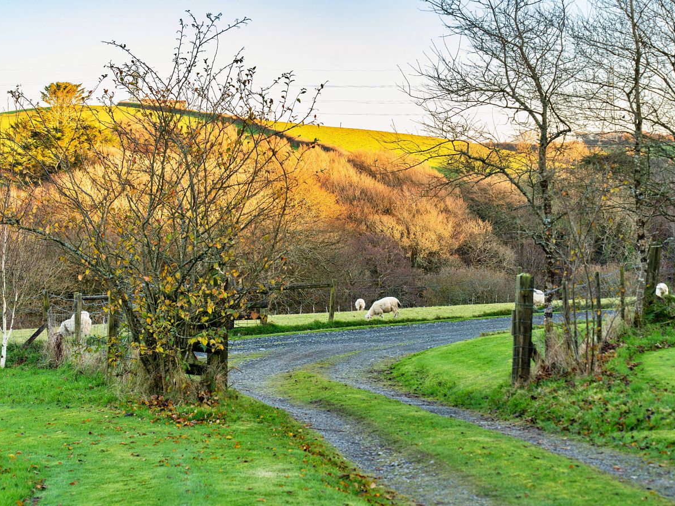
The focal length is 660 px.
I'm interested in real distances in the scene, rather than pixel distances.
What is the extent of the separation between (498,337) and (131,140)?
13.5 meters

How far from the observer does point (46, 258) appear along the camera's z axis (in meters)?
34.3

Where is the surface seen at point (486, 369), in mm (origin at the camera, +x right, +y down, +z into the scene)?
(3712, 2887, 16473)

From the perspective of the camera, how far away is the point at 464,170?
16.0 meters

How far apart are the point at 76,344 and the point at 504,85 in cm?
1277

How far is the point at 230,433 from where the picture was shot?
10695 mm

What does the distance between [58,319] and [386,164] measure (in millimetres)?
14701

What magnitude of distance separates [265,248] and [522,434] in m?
8.88

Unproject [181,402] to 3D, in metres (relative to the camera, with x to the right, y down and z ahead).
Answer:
(-2.98, 2.86, 12.60)

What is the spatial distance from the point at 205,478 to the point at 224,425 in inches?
139

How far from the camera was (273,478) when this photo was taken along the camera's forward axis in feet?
26.4

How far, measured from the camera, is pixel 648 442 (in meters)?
9.37

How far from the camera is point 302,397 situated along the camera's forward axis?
15.5 m

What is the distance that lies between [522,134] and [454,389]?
6.37 m

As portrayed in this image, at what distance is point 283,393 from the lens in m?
16.4

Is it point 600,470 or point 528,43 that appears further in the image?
point 528,43

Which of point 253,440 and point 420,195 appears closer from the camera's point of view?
point 253,440

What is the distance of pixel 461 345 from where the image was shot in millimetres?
21288

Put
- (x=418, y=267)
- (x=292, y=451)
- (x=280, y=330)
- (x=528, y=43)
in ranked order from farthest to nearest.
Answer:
(x=418, y=267)
(x=280, y=330)
(x=528, y=43)
(x=292, y=451)

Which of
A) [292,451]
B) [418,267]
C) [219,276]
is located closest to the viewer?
[292,451]

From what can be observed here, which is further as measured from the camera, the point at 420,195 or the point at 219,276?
the point at 420,195

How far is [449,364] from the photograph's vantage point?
18264 mm

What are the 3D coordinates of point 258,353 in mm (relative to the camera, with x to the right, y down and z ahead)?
(-2904, 3710, 24271)
